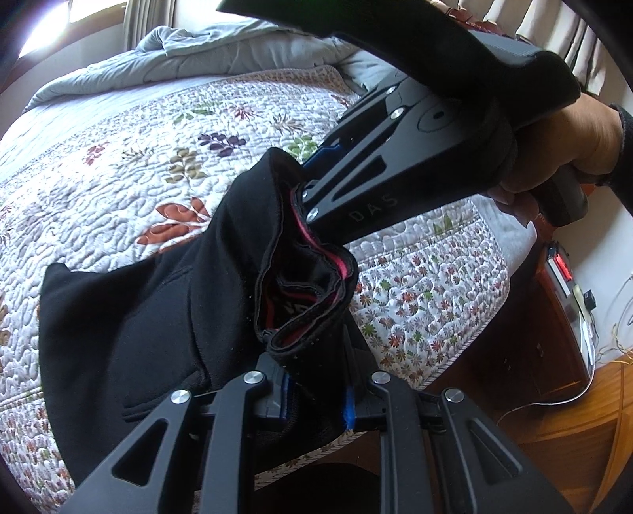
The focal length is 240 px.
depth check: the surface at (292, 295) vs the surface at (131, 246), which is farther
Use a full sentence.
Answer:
Between the surface at (292, 295) and the surface at (131, 246), the object deeper in the scene is the surface at (131, 246).
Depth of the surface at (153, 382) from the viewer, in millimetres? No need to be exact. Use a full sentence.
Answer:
The distance between the camera and the surface at (153, 382) comes out to 120 millimetres.
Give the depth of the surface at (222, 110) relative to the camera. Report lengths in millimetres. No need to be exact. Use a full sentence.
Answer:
Looking through the camera, the surface at (222, 110) is about 392 millimetres away.
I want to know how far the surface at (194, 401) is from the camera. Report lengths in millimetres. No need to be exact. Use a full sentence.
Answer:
Judging by eye, the surface at (194, 401) is 66 millimetres from the camera.
